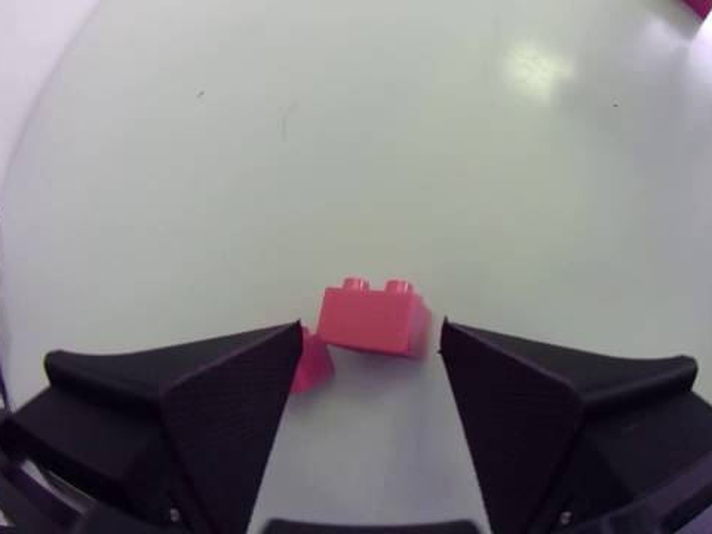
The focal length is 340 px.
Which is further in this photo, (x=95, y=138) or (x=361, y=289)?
(x=95, y=138)

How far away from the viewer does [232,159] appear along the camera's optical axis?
0.550 feet

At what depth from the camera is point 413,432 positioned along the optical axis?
0.431ft

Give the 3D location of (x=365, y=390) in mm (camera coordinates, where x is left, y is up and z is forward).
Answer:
(-4, -53, 139)

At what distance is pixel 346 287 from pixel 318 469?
97 millimetres

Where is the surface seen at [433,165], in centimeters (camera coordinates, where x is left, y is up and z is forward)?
(-3.3, 4.3, 13.7)

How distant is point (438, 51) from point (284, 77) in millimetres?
85

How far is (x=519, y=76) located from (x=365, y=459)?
0.192 metres

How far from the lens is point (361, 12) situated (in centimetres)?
15.4

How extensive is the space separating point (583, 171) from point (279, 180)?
0.142 metres

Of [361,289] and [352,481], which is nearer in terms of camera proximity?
[361,289]

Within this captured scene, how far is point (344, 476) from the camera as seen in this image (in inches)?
5.44

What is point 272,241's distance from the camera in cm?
15.6

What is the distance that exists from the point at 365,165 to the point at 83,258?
240mm

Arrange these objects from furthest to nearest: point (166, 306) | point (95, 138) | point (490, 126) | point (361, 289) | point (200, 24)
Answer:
point (95, 138) → point (200, 24) → point (166, 306) → point (490, 126) → point (361, 289)

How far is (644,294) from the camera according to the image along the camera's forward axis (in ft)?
0.348

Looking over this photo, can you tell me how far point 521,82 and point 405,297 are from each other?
116 millimetres

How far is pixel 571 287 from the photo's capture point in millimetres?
117

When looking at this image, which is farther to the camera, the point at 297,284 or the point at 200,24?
the point at 200,24

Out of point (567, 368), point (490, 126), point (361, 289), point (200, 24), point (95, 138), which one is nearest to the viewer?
point (567, 368)

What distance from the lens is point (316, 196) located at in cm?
15.1

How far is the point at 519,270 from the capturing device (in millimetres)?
124

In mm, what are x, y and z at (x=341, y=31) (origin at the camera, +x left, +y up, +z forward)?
(9, 131, 156)
